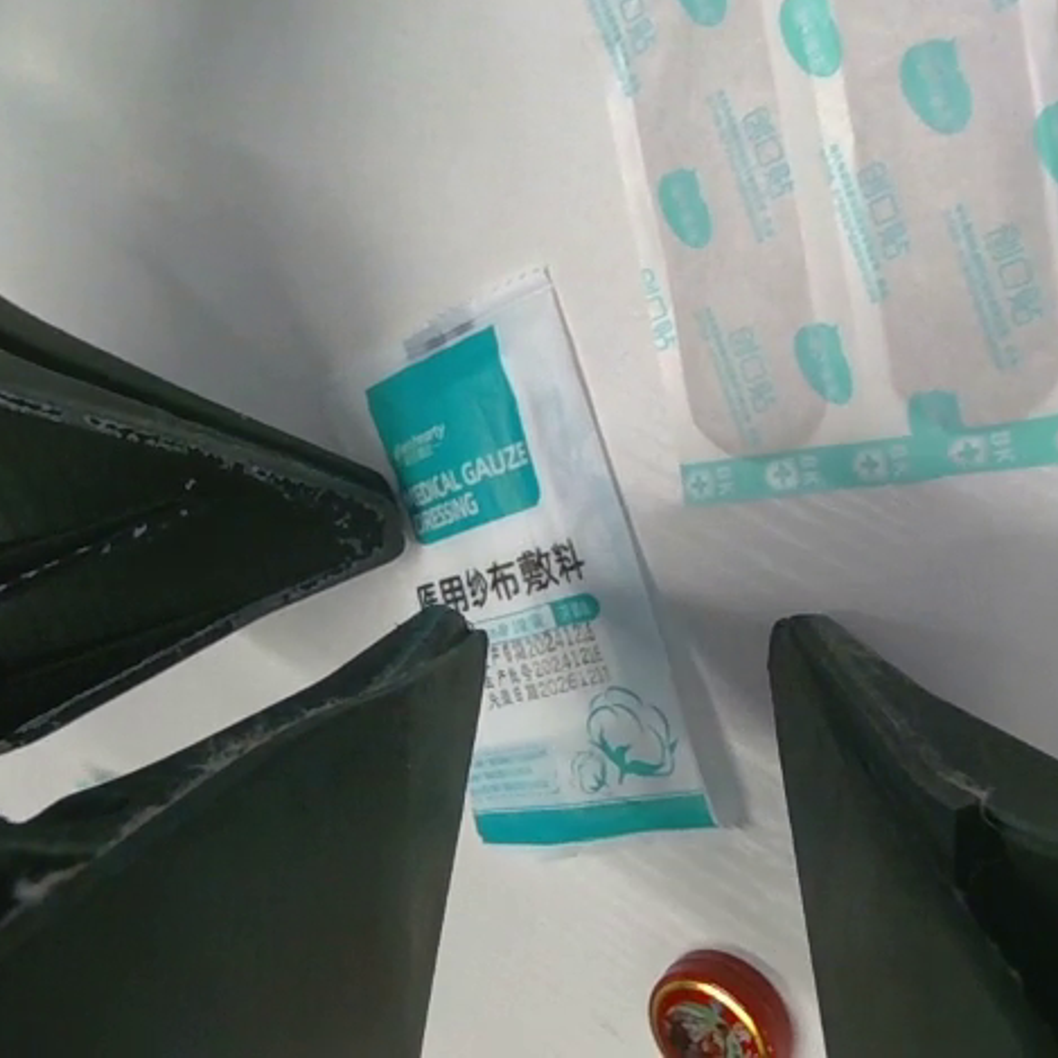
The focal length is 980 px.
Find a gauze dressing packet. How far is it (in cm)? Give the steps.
Position in the image: (526, 560)
Opposite edges: (448, 315), (600, 837)
Span in the image = √((600 - 448)² + (837 - 315)²) = 544 px
Actual span ≈ 10.0 cm
Distance from the camera = focal length · actual span / span in the image = 980 · 10.0 / 544 = 18.0 cm
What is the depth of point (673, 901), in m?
0.176
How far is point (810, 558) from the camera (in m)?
0.147
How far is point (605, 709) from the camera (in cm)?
17.4
